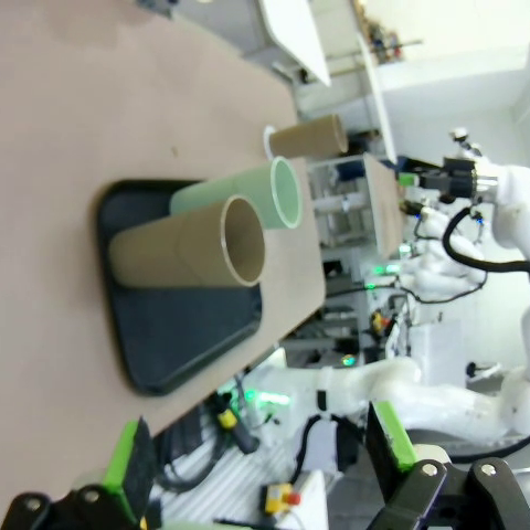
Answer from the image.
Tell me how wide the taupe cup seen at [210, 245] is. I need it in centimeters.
Measured across, the taupe cup seen at [210, 245] comes to 7.1 cm.
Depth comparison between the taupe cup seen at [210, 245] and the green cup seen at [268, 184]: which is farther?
Ranking the taupe cup seen at [210, 245] and the green cup seen at [268, 184] by depth, the farther comes out as the green cup.
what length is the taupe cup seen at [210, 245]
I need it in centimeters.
The real-world length of the taupe cup seen at [210, 245] comes to approximately 16.7 cm.
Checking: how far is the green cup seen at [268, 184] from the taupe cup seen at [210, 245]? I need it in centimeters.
The green cup seen at [268, 184] and the taupe cup seen at [210, 245] sit about 13.7 cm from each other.
